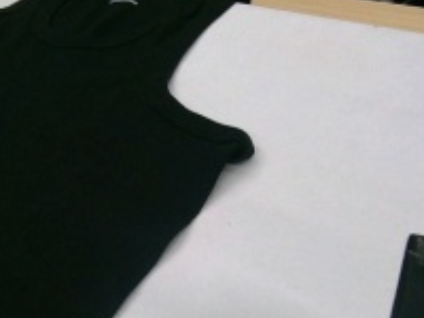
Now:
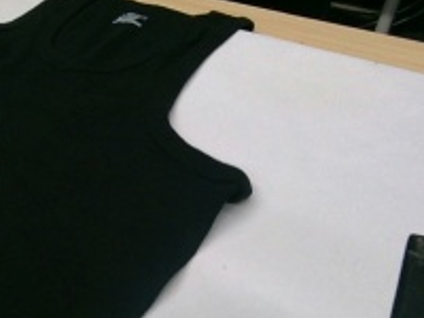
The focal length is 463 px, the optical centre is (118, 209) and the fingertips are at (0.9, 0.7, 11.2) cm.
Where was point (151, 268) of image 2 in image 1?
[154, 228]
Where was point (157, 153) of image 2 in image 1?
[158, 120]
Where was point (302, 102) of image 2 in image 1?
[302, 66]
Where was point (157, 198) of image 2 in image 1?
[159, 161]
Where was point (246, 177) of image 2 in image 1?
[248, 137]
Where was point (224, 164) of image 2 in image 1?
[225, 126]
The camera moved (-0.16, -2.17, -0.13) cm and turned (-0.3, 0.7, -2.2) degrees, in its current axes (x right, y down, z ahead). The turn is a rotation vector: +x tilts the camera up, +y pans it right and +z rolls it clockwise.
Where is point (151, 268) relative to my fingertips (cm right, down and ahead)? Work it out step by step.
In image 1: (154, 228)
Lens distortion: small
Without the rotation = (154, 228) rotated by (0.3, -0.7, 2.2) degrees = (148, 227)
Shift in y = 227 - 268 = -41 px
Pixels from centre = 227 - 209 = 18 px
Depth = (focal length · move down - pixels from centre · move ahead) / shift = (463 · (-2.17) - 18 · (-0.13)) / (-41) = (-1004.71 - (-2.34)) / (-41) = -1002.37 / (-41) = 24.4 cm
Right of the camera = (x - centre x) · depth / focal length = (151 - 118) · 24.4 / 463 = 1.7 cm
Down from the camera = (y - centre y) · depth / focal length = (268 - 209) · 24.4 / 463 = 3.1 cm
Offset = (right, down, depth) - fingertips = (1.7, 3.1, 24.4) - (0.9, 0.7, 11.2) = (0.8, 2.4, 13.2) cm
Would closing now pinch that exact spot? no
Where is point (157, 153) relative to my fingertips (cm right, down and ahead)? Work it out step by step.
In image 1: (158, 120)
Lens distortion: small
Without the rotation = (158, 120) rotated by (0.3, -0.7, 2.2) degrees = (156, 119)
Shift in y = 119 - 153 = -34 px
Pixels from centre = 119 - 209 = -90 px
Depth = (focal length · move down - pixels from centre · move ahead) / shift = (463 · (-2.17) - (-90) · (-0.13)) / (-34) = (-1004.71 - 11.7) / (-34) = -1016.41 / (-34) = 29.9 cm
Right of the camera = (x - centre x) · depth / focal length = (157 - 118) · 29.9 / 463 = 2.5 cm
Down from the camera = (y - centre y) · depth / focal length = (153 - 209) · 29.9 / 463 = -3.6 cm
Offset = (right, down, depth) - fingertips = (2.5, -3.6, 29.9) - (0.9, 0.7, 11.2) = (1.6, -4.3, 18.7) cm
Would closing now pinch that exact spot? no
